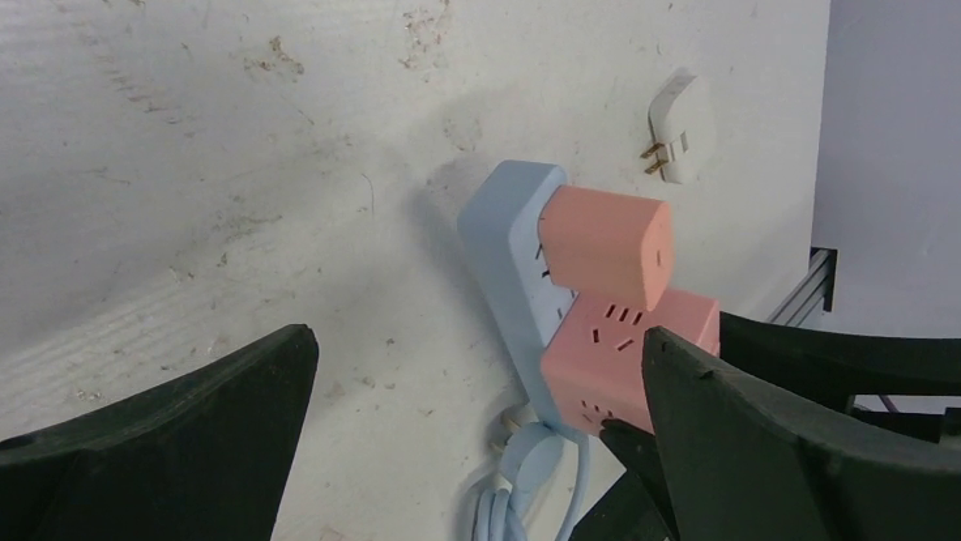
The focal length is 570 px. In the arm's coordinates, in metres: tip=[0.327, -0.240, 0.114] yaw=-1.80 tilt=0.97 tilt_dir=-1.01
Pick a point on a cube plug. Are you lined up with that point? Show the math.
Cube plug: at (624, 356)
Going straight down, the gripper lands at: (292, 264)
Gap right in the image ~ 0.090 m
Gap up in the image ~ -0.037 m
Image right, in the arm's axes = (cos(yaw), sin(yaw)) = (cos(-1.80), sin(-1.80)) = (-0.227, -0.974)
Image up, in the arm's axes = (-sin(yaw), cos(yaw)) = (0.974, -0.227)
Move = gap right * image right + gap up * image up = 0.090 * (-0.227, -0.974) + (-0.037) * (0.974, -0.227) = (-0.056, -0.079) m
Target = tip + move = (0.327, -0.240) + (-0.056, -0.079) = (0.271, -0.319) m
Distance to move = sqrt((-0.056)**2 + (-0.079)**2) = 0.097 m
Lined up (within 0.02 m)? 0.097 >= 0.02, so no
